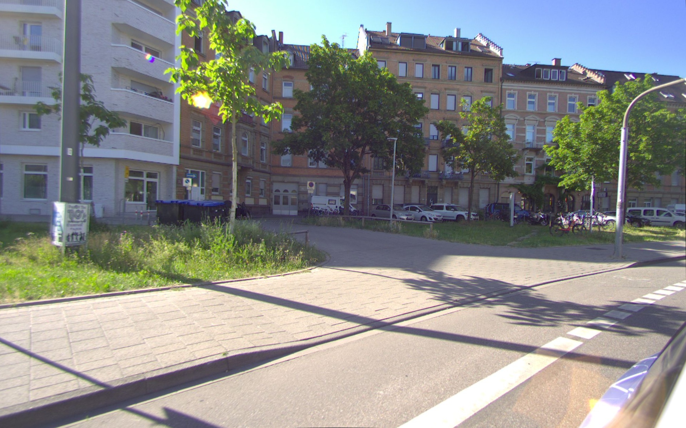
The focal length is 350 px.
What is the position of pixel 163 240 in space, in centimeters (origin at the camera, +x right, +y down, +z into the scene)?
(-405, 68, 820)

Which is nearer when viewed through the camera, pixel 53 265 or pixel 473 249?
pixel 53 265

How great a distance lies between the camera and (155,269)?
21.9 ft

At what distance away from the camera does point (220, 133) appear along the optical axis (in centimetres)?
3148

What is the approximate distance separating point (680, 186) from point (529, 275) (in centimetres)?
5218

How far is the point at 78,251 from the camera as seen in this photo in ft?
24.8

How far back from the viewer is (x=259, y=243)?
8325 mm

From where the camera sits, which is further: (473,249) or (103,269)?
(473,249)

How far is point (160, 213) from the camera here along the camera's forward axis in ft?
50.2

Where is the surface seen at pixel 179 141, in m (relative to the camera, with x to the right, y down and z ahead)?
(-12.07, -5.03, 27.03)

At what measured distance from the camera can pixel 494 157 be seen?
76.9 ft

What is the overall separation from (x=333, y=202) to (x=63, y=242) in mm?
28672

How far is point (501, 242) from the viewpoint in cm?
1405

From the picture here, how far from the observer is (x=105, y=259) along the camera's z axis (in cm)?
720

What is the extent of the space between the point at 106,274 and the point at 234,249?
270 centimetres

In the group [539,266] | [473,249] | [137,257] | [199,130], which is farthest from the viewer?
[199,130]

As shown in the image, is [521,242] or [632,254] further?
[521,242]

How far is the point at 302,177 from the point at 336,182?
3.86m

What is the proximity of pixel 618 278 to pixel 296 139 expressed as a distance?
17254mm

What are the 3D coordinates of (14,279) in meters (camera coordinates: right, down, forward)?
(-5.18, 1.07, 5.66)

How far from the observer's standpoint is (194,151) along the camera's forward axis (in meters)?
28.4

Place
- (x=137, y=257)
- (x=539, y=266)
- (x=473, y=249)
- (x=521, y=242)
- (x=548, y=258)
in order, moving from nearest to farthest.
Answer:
(x=137, y=257) < (x=539, y=266) < (x=548, y=258) < (x=473, y=249) < (x=521, y=242)

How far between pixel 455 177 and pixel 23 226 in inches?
1458
